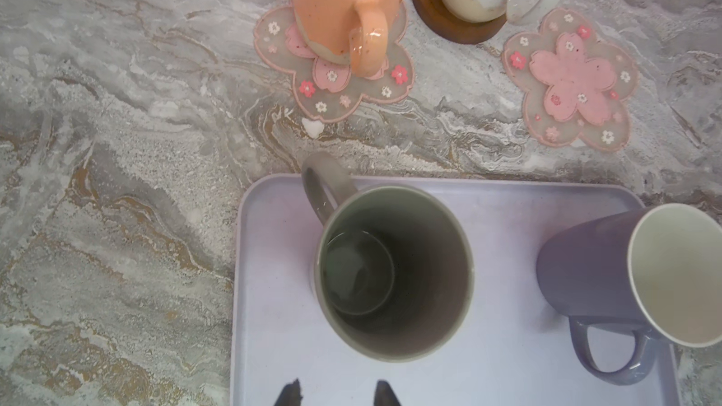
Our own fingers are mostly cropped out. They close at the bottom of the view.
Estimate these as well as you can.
Question: Determine whether the grey cup at (393, 272) is within 10 centimetres of the end-effector fingertips. Return a boolean.
Answer: false

